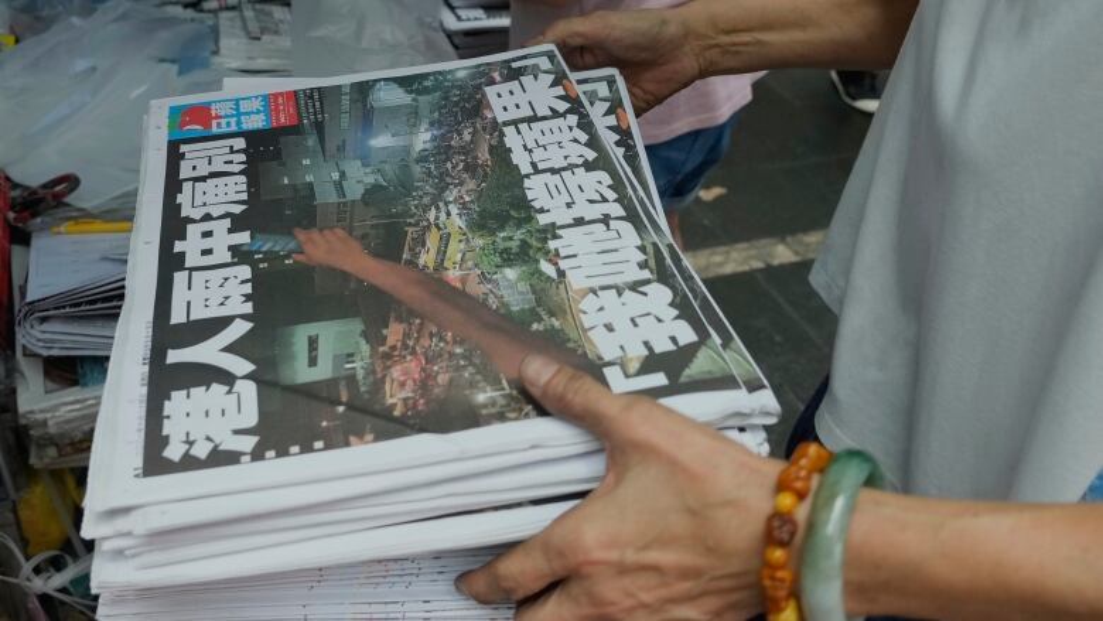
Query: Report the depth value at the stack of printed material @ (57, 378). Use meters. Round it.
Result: 1.17 m
